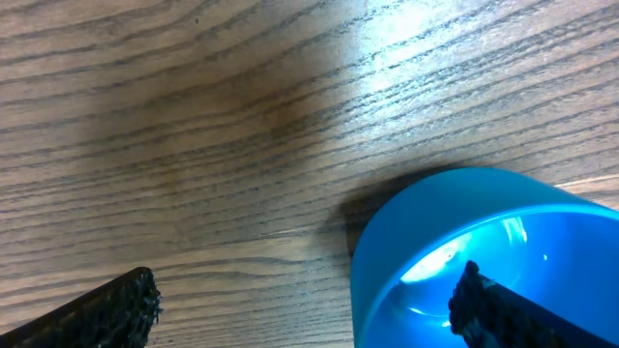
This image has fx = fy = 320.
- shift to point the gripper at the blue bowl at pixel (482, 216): right: 3.9 centimeters / up: 3.3 centimeters
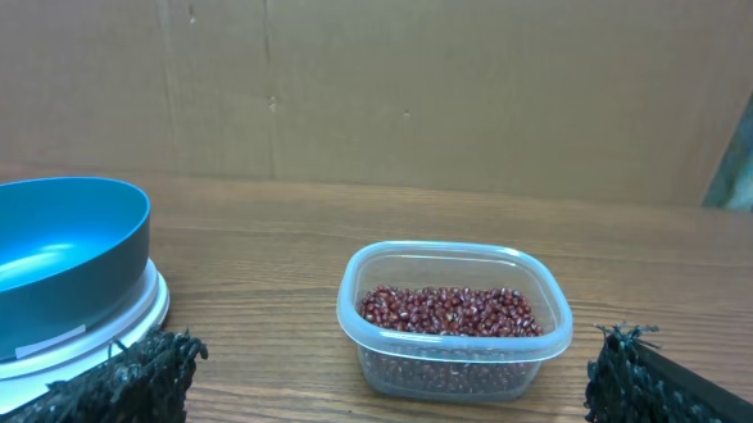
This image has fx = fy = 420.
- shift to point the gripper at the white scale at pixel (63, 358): left: 21.6 centimeters / down: 13.0 centimeters
